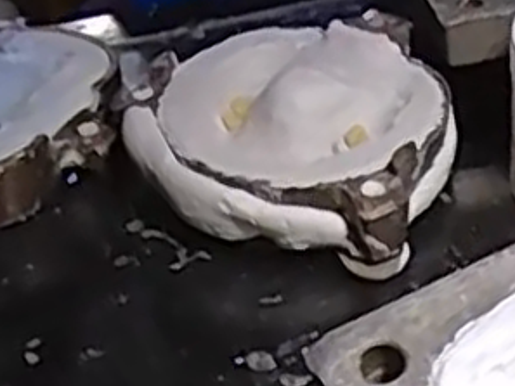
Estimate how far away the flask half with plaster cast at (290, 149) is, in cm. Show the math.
Endpoints: (123, 143), (457, 143)
True size ≈ 11.6 cm
Size in the image = 457 - 123 = 334 px
Focal length ≈ 1120 px
Depth = focal length · true size / size in the image = 1120 · 11.6 / 334 = 38.9 cm
